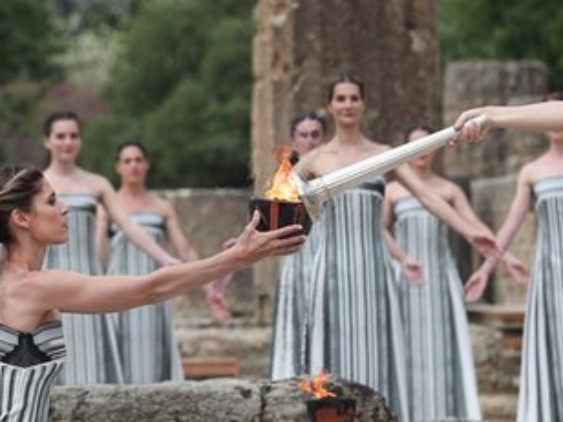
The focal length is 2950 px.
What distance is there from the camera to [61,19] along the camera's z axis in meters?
63.1

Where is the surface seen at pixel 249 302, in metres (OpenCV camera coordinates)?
(-0.25, 0.72, 23.09)

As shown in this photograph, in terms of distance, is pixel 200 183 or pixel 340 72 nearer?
pixel 340 72

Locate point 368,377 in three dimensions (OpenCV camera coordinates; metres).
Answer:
(0.47, 0.89, 15.84)

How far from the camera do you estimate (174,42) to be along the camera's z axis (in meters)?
49.9

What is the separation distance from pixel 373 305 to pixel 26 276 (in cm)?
655

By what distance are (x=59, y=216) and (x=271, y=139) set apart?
1167 cm

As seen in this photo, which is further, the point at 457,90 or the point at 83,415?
the point at 457,90

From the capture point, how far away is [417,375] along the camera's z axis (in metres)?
16.6

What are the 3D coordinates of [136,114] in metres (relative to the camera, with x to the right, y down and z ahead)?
(-2.48, -1.65, 50.29)

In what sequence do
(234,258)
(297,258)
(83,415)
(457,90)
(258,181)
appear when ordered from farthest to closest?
(457,90), (258,181), (297,258), (83,415), (234,258)

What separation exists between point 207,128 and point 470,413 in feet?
101

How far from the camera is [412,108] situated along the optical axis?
827 inches

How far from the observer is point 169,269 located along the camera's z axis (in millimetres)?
9132

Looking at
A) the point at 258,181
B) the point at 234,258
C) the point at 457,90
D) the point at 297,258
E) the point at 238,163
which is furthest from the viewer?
the point at 238,163

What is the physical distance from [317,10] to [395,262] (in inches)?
188

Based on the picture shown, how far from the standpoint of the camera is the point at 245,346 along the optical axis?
21.8 metres

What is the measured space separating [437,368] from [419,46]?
15.9ft

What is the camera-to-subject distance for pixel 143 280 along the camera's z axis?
9.23 metres

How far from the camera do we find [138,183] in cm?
1688

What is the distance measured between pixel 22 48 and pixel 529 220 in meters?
16.5

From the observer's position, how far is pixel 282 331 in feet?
52.6

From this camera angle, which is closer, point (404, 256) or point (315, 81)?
point (404, 256)
